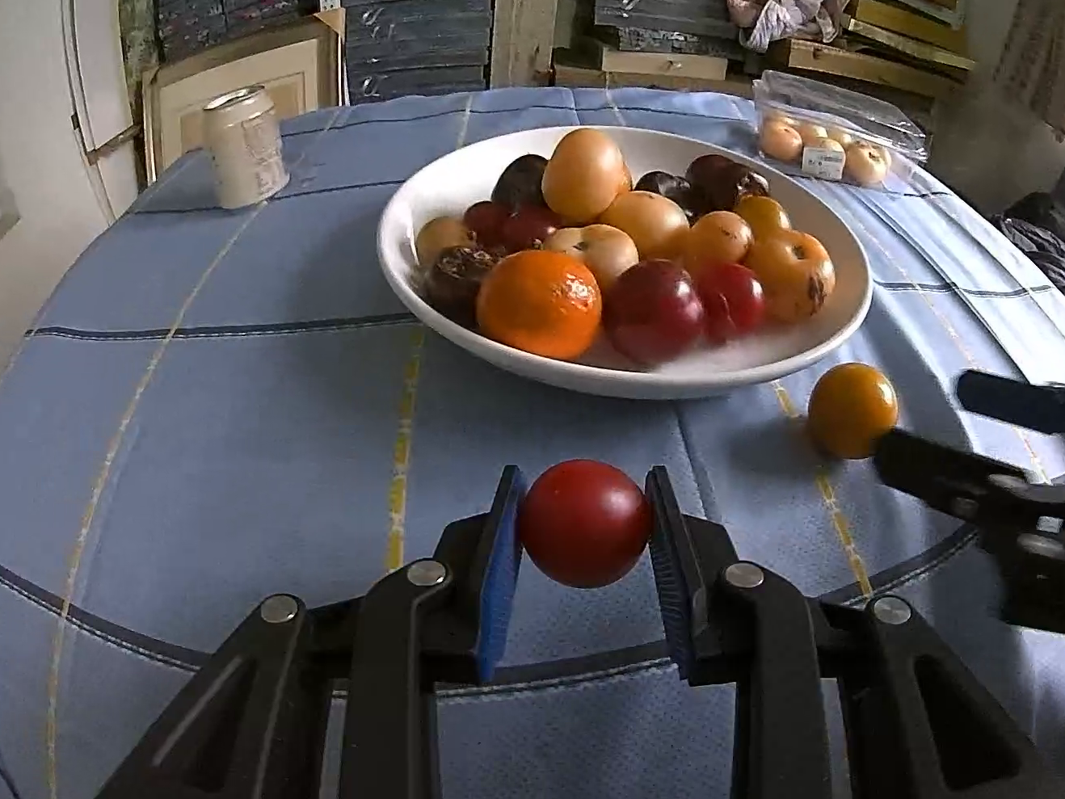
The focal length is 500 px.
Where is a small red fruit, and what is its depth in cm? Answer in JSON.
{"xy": [585, 522], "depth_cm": 9.8}
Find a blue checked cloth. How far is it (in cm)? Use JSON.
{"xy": [221, 411], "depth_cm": 17.5}
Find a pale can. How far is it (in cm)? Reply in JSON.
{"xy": [247, 146], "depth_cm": 27.8}
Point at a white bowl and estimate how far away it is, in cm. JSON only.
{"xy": [439, 185], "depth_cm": 27.1}
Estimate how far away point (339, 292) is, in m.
0.24
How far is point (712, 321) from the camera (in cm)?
20.0
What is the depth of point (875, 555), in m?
0.15
